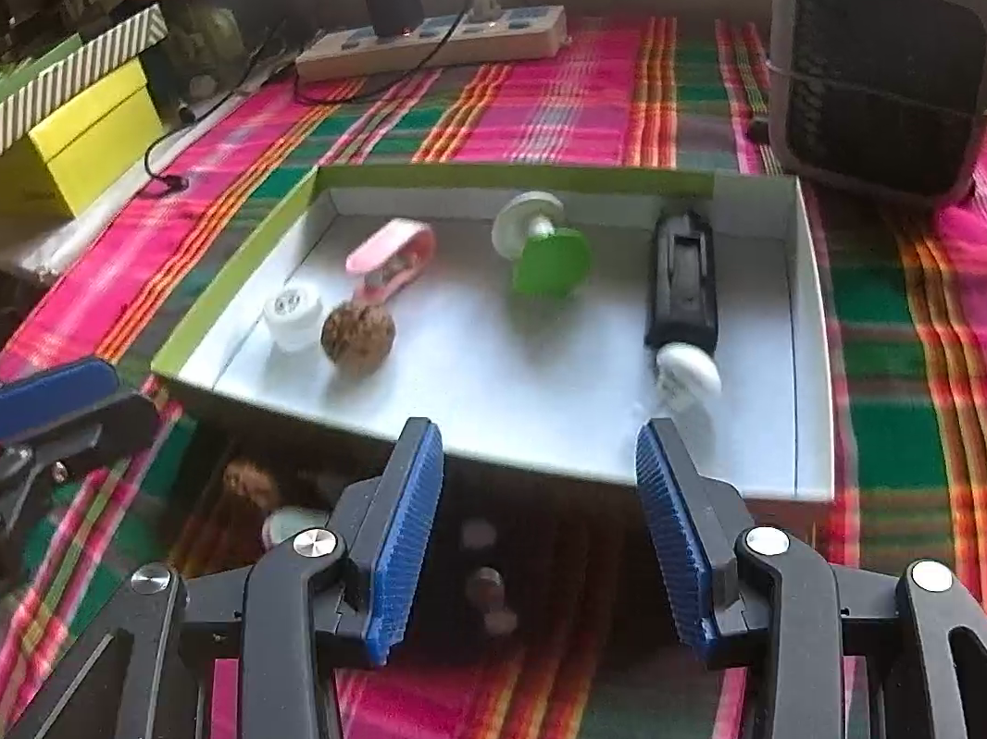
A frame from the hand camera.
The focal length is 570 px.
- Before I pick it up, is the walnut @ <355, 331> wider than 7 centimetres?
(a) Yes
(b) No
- b
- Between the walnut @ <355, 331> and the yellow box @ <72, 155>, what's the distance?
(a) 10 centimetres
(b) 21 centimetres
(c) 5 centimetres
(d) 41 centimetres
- d
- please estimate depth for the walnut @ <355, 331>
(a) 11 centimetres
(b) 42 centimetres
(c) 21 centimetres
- c
